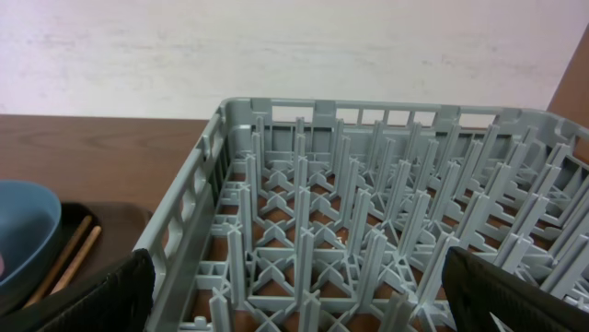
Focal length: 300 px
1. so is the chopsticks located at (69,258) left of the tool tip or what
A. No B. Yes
B
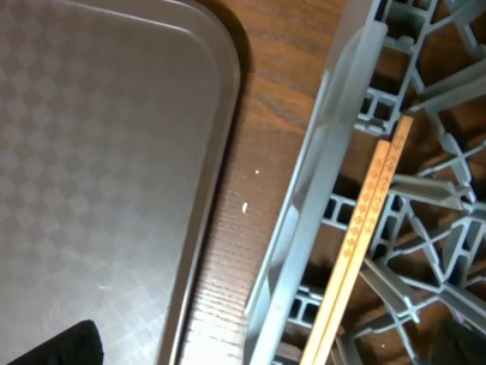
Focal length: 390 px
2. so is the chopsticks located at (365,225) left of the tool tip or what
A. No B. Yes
A
